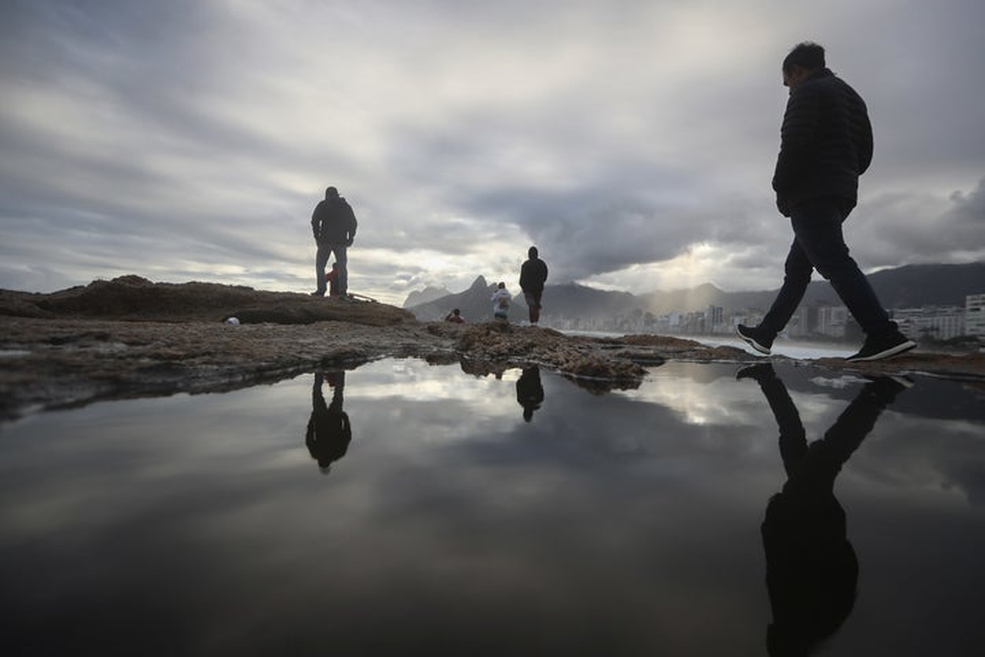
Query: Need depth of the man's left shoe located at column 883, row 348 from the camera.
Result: Approximately 9.7 ft.
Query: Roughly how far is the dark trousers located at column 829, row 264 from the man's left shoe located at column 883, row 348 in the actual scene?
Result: Best guess: 1.8 ft.
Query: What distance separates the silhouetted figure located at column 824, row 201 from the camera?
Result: 9.7 ft.
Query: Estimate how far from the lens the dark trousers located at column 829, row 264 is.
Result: Maybe 9.7 ft.
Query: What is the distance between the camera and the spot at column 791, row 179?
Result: Estimated at 9.8 ft.
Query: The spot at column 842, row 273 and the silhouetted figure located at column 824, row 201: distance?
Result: Straight line: 1.3 ft.
